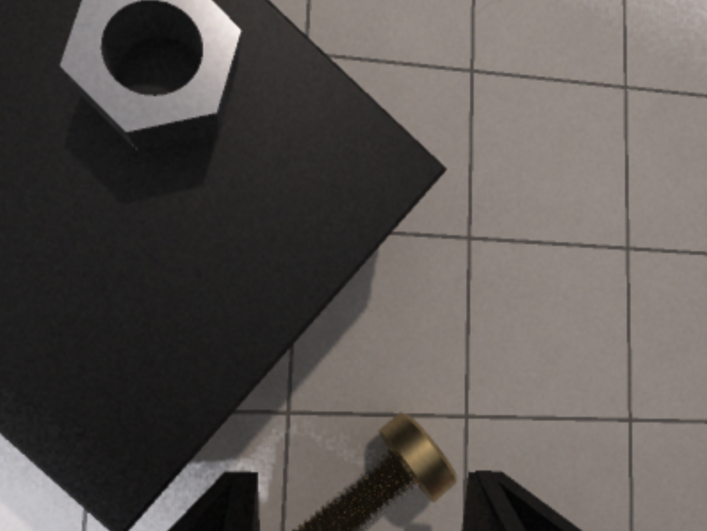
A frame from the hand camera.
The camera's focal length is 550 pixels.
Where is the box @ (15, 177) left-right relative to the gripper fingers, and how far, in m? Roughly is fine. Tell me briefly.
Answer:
Approximately 0.05 metres left.
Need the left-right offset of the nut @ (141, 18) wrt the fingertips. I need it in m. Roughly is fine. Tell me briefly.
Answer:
Approximately 0.03 metres left.
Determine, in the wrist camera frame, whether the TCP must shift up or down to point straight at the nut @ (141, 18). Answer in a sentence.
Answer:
Shift up.
